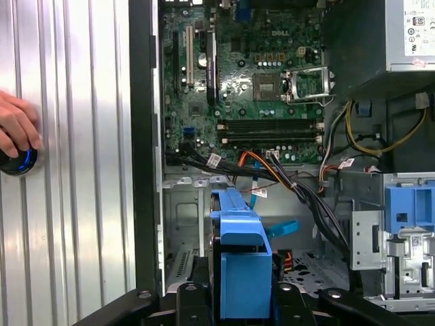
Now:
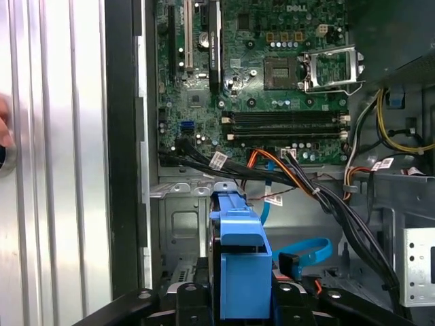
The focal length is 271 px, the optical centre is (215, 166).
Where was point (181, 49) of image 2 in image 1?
[183, 68]
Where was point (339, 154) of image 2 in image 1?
[316, 155]
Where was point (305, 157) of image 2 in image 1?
[287, 157]
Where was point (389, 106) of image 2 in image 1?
[358, 115]
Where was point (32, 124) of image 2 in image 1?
[58, 130]
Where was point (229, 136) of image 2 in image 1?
[223, 140]
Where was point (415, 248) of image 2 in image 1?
[360, 225]
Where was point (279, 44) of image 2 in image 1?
[265, 63]
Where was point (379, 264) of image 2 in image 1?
[339, 241]
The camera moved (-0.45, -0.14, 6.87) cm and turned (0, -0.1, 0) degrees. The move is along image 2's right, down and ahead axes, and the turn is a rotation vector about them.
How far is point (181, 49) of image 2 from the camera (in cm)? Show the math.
Match in image 1: (183, 68)
Lens distortion: small
Corrected for the turn = (183, 68) rotated by (0, 0.1, 0) degrees = (183, 68)
Parallax in y = 68 - 49 = 19 px
Pixels from centre = 68 - 166 = -98 px
Depth = (focal length × move down - pixels from centre × move ahead) / parallax = (271 × (-0.14) - (-98) × 6.87) / 19 = (-37.94 - (-673.26)) / 19 = 635.32 / 19 = 33.4 cm
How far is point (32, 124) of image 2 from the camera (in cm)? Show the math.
Match in image 1: (58, 130)
Lens distortion: small
Corrected for the turn = (58, 130) rotated by (0, 0.1, 0) degrees = (59, 130)
Parallax in x = 59 - 32 = 27 px
Pixels from centre = 59 - 215 = -156 px
Depth = (focal length × move right - pixels from centre × move ahead) / parallax = (271 × (-0.45) - (-156) × 6.87) / 27 = (-121.95 - (-1071.72)) / 27 = 949.77 / 27 = 35.2 cm
